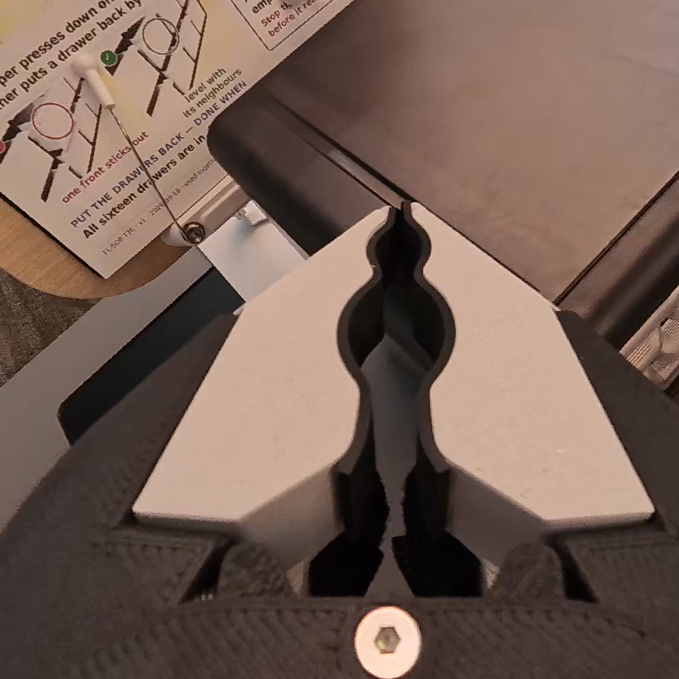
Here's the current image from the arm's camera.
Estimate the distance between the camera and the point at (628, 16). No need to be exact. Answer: 6 in
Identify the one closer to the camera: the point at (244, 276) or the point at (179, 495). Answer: The point at (179, 495)
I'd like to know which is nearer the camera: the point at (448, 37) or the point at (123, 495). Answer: The point at (123, 495)
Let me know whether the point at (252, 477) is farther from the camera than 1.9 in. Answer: Yes
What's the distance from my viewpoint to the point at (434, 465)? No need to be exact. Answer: 3 in
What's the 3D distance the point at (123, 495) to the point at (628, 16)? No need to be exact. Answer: 7 in
